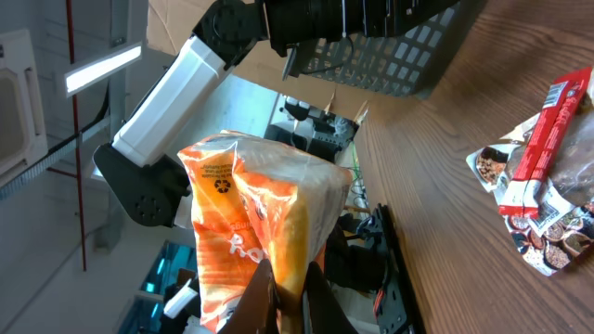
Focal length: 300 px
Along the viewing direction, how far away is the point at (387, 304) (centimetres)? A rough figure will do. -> Estimated at 44 centimetres.
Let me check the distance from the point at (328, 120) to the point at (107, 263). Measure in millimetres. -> It's about 3303 millimetres.
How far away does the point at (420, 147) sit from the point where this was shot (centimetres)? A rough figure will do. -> It's about 54 centimetres away.
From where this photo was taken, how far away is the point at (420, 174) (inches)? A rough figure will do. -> Estimated at 20 inches.
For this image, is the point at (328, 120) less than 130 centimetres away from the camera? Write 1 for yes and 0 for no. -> 0
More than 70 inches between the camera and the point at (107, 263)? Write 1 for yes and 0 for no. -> 1
